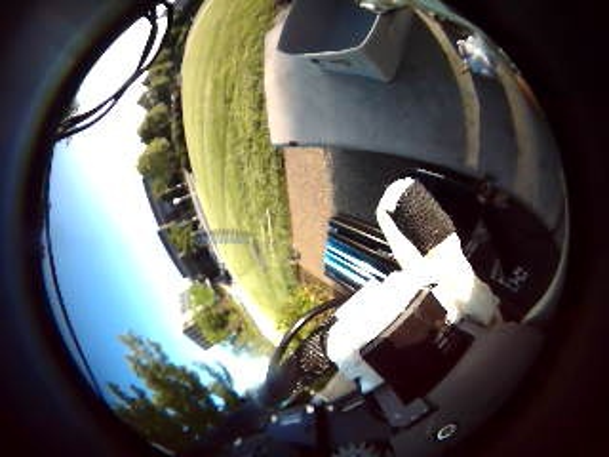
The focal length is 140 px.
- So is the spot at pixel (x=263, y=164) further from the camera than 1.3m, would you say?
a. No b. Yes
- b.
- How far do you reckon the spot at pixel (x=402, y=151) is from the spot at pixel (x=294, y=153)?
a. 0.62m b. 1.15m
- b.
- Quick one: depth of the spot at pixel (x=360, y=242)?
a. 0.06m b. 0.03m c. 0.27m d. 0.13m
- c.
